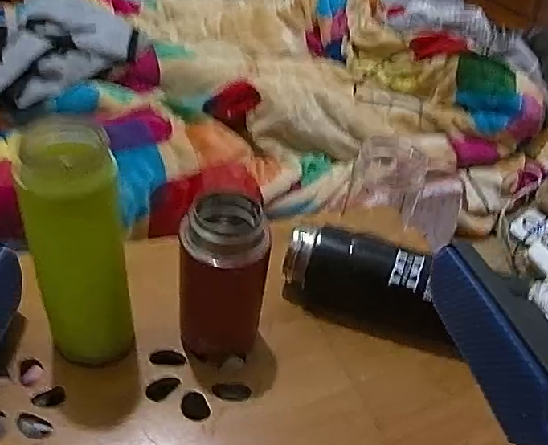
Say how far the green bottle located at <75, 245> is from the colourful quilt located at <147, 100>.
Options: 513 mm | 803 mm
513 mm
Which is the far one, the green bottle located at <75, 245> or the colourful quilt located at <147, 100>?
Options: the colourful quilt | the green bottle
the colourful quilt
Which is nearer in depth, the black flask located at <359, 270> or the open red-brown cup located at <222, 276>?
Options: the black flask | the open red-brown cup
the open red-brown cup
